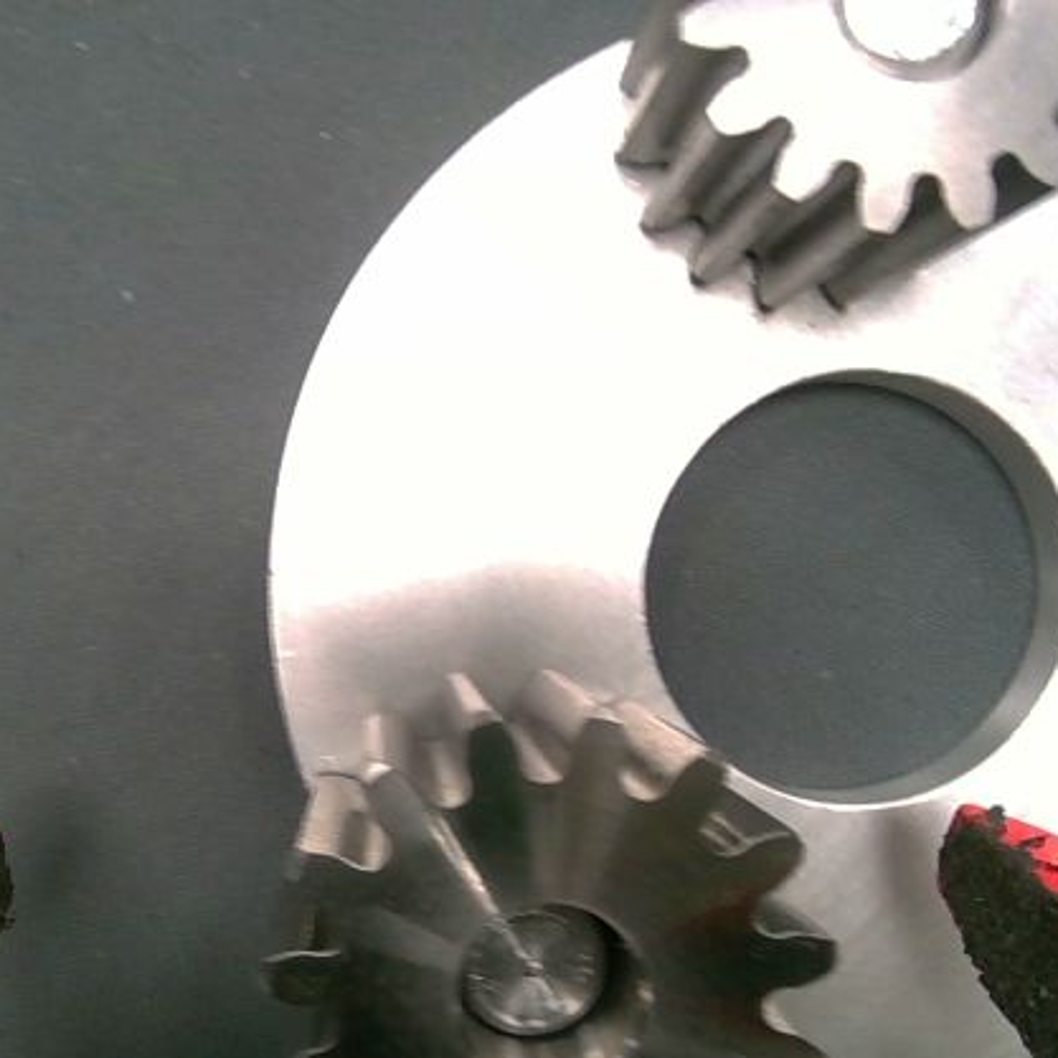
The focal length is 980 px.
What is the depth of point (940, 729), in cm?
11.8
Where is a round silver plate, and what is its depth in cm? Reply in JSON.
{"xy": [523, 374], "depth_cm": 10.9}
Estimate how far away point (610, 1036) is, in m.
0.085
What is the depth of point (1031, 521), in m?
0.116
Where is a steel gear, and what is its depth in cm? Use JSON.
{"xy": [546, 940], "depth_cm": 8.7}
